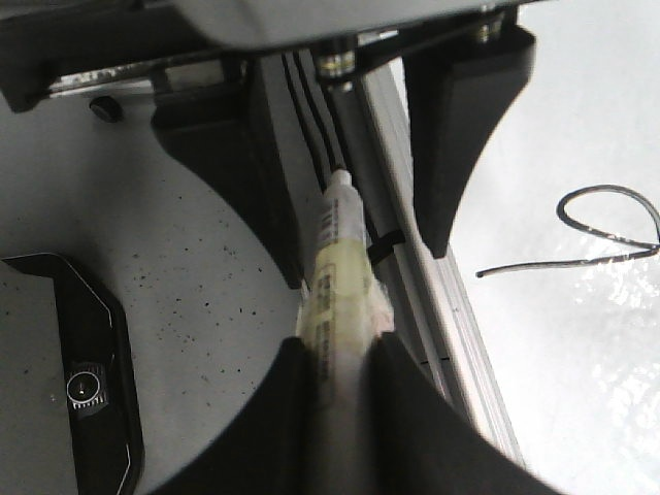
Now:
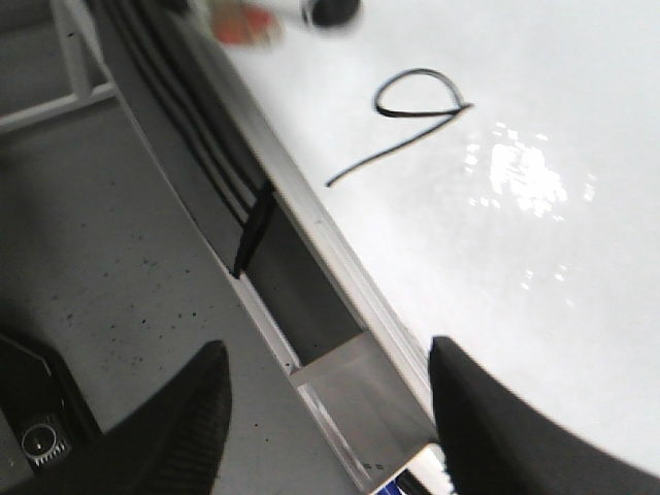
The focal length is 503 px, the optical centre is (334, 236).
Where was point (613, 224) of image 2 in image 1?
out of view
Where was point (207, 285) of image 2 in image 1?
[274, 288]
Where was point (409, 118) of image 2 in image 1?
[595, 235]
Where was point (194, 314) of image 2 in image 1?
[254, 312]
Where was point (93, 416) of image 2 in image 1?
[134, 379]
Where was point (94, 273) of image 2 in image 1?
[177, 245]
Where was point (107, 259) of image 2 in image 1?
[192, 235]
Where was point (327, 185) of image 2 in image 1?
[478, 274]
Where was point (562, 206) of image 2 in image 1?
out of view
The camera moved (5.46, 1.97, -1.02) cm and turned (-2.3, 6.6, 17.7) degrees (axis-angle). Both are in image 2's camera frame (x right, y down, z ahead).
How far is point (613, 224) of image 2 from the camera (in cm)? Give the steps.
In image 1: out of view, so can't triangulate
Depth by eye ≈ 24.9 cm
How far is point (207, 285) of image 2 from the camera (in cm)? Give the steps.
In image 1: (274, 288)
Lens distortion: small
Corrected for the turn = (274, 288) rotated by (2.3, -6.6, -17.7) degrees = (231, 294)
Shift in x = 231 − 207 = 24 px
Pixels from centre = 231 − 334 = -103 px
Depth = (focal length × move right − pixels from centre × move ahead) / shift = (503 × 5.46 − (-103) × (-1.02)) / 24 = (2746.38 − 105.06) / 24 = 2641.32 / 24 = 110.1 cm
